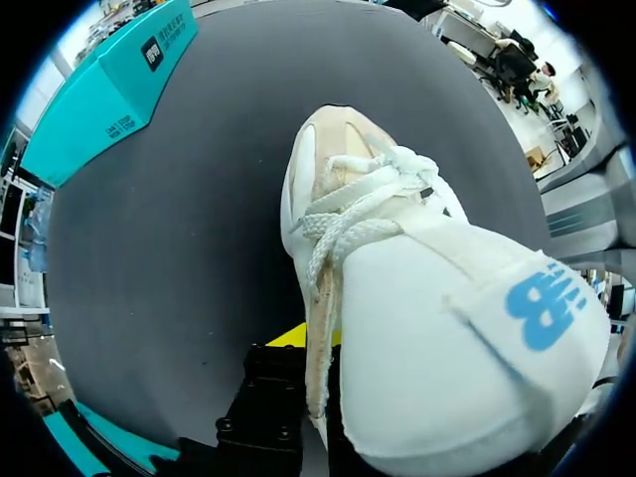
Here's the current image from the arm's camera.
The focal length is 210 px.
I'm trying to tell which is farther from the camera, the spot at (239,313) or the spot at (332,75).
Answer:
The spot at (332,75).
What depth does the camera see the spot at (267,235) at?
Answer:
17.0 cm.
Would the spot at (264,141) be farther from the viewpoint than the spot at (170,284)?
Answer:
Yes.
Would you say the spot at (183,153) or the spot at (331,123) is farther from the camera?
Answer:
The spot at (183,153).
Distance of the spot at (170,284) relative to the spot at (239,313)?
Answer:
7.3 cm.
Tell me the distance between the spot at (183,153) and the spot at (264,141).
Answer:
9.2 cm.
